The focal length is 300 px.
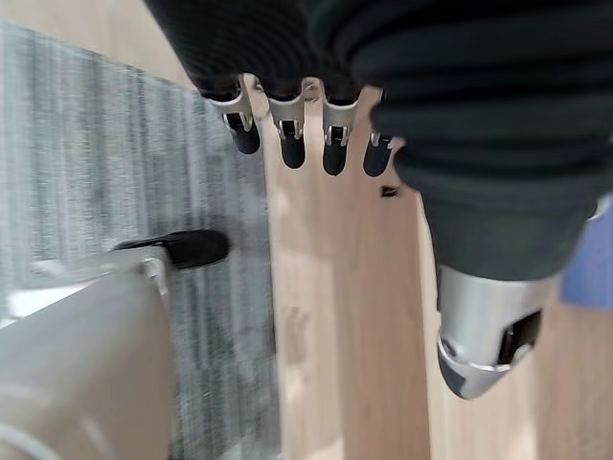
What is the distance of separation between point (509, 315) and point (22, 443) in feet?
0.609

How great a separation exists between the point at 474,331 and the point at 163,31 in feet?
0.364

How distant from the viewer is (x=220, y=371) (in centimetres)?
58.8

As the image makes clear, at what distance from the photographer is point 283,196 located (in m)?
0.567

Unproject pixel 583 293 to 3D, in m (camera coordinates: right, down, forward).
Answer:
(0.207, 0.036, 0.231)

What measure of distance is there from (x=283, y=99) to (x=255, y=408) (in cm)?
62.0

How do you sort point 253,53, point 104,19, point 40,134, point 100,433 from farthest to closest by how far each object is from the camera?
point 40,134 → point 104,19 → point 100,433 → point 253,53

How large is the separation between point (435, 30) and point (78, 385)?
216 mm

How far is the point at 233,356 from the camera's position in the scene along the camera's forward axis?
59.7cm

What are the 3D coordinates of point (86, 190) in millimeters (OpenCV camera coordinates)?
(-383, -96, 510)

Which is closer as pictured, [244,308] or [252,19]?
[252,19]

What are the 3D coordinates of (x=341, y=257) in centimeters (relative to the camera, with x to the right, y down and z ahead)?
(5.6, 2.0, 60.4)

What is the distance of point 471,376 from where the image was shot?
83mm

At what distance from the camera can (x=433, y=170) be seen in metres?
0.063

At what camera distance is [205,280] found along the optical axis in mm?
578

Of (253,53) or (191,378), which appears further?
(191,378)

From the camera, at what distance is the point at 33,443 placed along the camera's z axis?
4.90 inches

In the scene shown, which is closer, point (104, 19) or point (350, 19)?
point (350, 19)

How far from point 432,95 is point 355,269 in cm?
56.6

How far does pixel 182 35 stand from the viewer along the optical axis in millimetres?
76

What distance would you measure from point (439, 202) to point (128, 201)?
589mm

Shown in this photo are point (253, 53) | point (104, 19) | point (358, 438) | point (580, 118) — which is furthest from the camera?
point (358, 438)

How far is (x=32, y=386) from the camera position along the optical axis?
0.147 m
